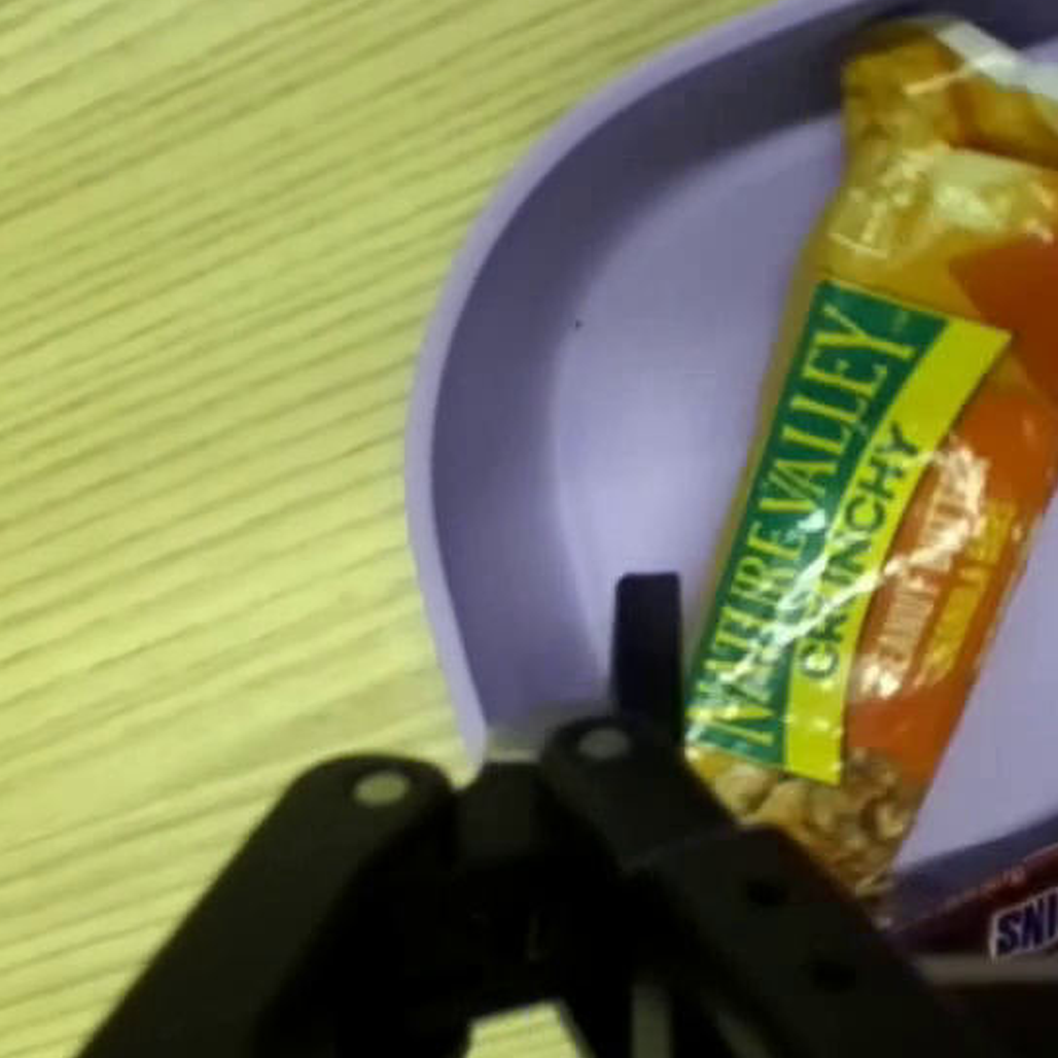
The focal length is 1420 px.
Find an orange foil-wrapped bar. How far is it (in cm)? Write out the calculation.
Pixel: (1012, 156)
Endpoints: (765, 392), (1045, 503)
Size in the image = √((1045 − 765)² + (503 − 392)²) = 301 px
True size ≈ 3.9 cm
Distance from the camera = focal length × true size ÷ size in the image = 1420 × 3.9 ÷ 301 = 18.4 cm
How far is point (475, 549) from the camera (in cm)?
19.7
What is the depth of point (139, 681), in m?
0.228
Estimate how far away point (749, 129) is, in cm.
19.3
